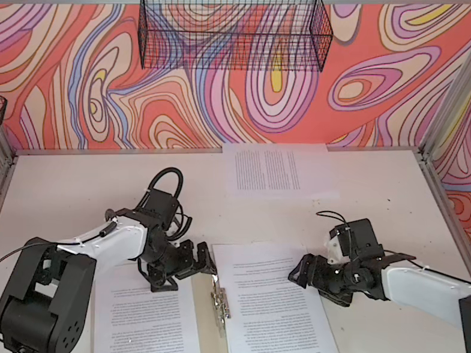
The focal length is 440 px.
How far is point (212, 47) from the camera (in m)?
1.05
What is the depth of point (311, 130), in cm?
123.9
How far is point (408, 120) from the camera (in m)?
1.22
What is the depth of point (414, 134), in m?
1.27
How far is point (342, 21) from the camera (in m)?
1.00
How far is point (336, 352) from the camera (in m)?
0.88
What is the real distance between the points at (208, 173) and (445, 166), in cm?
65.8
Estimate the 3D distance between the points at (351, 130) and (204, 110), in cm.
42.3
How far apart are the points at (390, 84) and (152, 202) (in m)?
0.72
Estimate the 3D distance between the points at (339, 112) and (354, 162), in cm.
15.8
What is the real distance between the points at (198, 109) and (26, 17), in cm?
46.8
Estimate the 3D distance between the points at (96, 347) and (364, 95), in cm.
89.7
